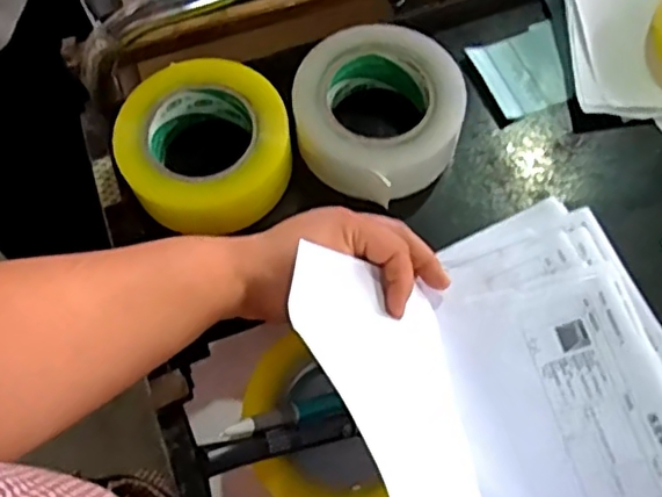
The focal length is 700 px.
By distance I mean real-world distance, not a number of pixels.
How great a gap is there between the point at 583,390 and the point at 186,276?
0.876 ft

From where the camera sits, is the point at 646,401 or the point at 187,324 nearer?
the point at 187,324

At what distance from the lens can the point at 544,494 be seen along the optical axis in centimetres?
44.8

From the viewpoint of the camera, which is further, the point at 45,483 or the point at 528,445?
the point at 528,445

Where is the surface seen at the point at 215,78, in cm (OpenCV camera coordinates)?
(-8.6, -12.6, 52.0)

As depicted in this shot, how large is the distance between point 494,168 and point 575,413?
0.626ft

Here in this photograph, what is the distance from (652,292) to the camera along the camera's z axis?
0.505 m

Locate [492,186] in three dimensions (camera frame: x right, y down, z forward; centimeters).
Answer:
(12.3, -4.7, 53.5)

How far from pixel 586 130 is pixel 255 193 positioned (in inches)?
10.50

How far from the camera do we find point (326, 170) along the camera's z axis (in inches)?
20.46

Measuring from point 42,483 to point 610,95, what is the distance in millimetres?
488

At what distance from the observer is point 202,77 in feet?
1.718

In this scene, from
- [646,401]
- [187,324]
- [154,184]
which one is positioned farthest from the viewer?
[154,184]

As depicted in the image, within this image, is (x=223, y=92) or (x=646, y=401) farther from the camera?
(x=223, y=92)

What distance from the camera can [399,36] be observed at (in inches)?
20.85

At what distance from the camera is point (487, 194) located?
0.534 meters

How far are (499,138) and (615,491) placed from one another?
265mm

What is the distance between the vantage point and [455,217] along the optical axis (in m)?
0.529

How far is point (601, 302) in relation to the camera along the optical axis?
0.476 m

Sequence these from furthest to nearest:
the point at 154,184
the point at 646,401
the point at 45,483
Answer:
the point at 154,184 > the point at 646,401 > the point at 45,483

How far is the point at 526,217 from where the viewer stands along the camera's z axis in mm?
521

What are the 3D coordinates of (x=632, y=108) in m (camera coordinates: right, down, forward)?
(0.236, -0.109, 0.550)

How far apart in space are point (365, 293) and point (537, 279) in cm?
13.6
